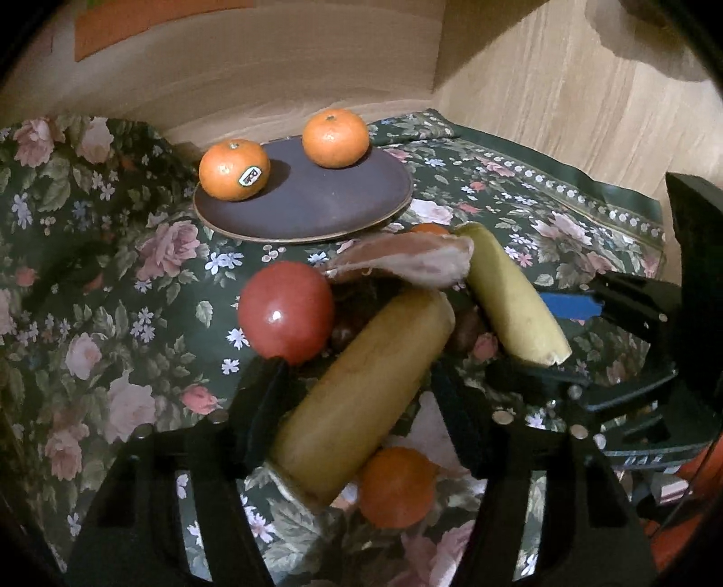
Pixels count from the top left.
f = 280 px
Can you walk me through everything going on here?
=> A dark plate with two mandarins, one of them with a sticker, sits on a dark green floral cloth in front of pale wood panels. Nearer the camera are a round red item, long yellowish pieces, a pinkish slice-like item and another orange fruit, with black gripper fingers at the bottom. Another black mechanical gripper reaches in from the right.
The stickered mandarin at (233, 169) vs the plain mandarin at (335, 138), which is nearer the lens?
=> the stickered mandarin
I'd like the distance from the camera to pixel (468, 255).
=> approx. 10.3 cm
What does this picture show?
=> It shows black robot grippers around a pile of fruit and other food-like items on a flowery cloth, with a plate behind.
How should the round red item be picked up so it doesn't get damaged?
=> Close the gripper gently around its sides and stop squeezing as soon as it is held, since it could bruise or roll away.
